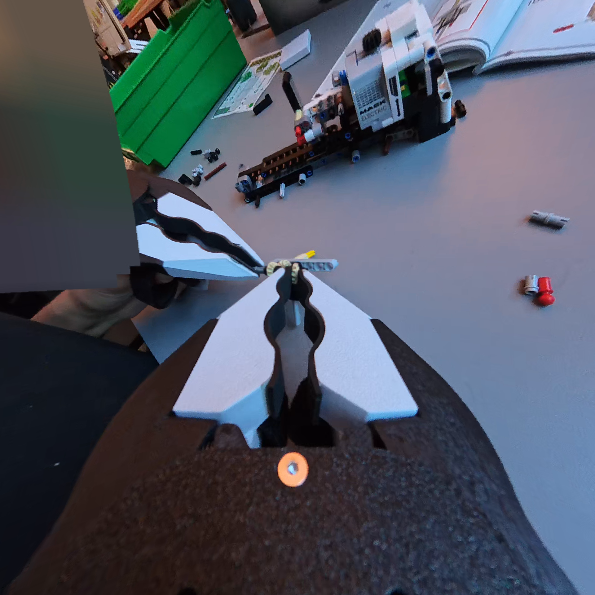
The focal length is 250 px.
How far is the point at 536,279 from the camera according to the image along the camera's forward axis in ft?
0.43

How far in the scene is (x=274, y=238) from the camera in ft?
0.82

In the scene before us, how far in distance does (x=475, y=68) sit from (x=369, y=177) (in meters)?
0.12

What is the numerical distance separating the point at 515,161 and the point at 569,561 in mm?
208

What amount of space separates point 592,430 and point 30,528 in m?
0.28

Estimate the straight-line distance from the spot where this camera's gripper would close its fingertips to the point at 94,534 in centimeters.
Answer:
12.8

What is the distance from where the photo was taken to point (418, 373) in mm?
74

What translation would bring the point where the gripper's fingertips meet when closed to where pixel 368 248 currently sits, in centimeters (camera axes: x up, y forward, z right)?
(2.3, 4.2, 5.6)

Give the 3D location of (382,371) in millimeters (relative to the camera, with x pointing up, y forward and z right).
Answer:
(-22, 75, 25)

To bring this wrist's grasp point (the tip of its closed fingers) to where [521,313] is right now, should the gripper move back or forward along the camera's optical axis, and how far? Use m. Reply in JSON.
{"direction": "back", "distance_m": 0.020}

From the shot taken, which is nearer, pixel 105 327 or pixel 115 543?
pixel 115 543

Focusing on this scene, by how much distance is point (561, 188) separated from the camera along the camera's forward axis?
14.7 cm

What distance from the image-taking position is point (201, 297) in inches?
10.56

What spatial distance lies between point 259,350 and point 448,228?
158 millimetres

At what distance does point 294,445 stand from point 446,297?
0.440 ft

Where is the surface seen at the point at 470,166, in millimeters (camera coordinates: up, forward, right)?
(95, 180, 125)

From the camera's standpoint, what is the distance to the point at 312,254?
213mm

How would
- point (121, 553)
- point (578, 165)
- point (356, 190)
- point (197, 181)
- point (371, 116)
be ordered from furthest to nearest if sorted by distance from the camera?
point (197, 181)
point (356, 190)
point (371, 116)
point (578, 165)
point (121, 553)

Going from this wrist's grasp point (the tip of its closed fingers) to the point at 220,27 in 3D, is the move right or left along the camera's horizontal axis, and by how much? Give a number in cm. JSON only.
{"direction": "left", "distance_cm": 13.2}

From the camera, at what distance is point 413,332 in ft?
0.51

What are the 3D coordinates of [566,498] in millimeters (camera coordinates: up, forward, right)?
(-82, 102, 110)

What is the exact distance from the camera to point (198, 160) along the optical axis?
16.44 inches

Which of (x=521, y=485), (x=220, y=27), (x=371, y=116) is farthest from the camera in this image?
(x=220, y=27)

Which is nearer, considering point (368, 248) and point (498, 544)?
point (498, 544)

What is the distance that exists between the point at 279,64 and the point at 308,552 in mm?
534

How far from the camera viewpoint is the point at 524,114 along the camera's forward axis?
6.93 inches

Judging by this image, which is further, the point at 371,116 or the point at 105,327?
the point at 105,327
